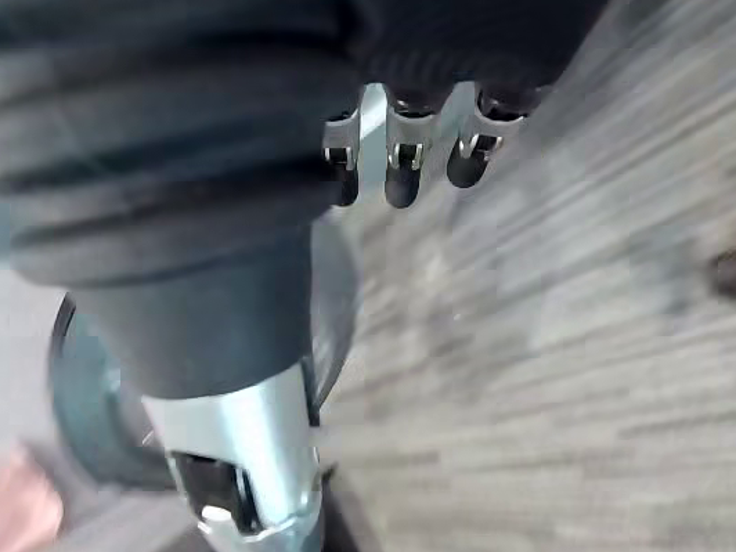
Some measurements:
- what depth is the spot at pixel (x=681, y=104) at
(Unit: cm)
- roughly 52.6 cm
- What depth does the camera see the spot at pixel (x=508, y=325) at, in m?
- roughly 0.775 m
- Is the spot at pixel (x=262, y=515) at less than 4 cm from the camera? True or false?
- false
